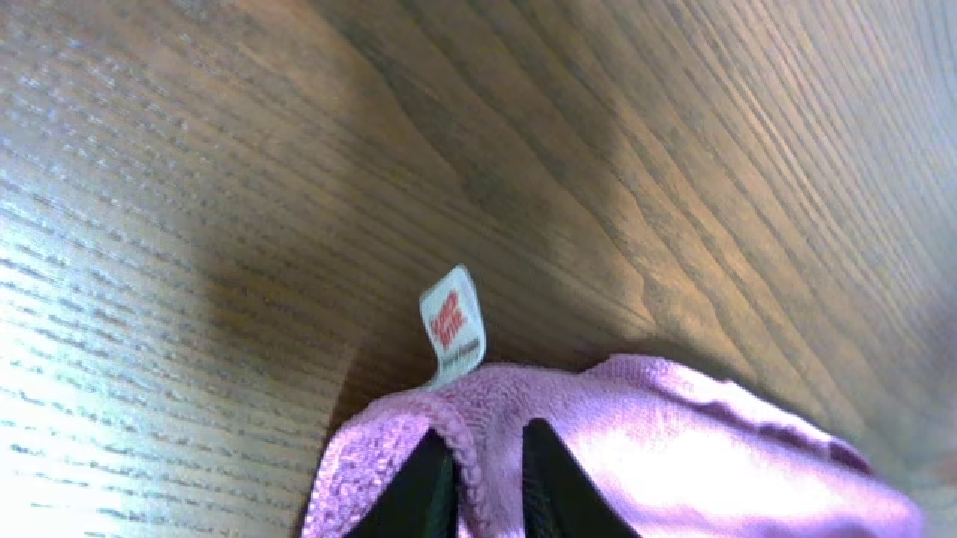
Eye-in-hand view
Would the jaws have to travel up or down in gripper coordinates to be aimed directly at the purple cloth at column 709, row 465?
down
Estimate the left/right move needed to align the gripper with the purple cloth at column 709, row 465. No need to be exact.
3 inches right
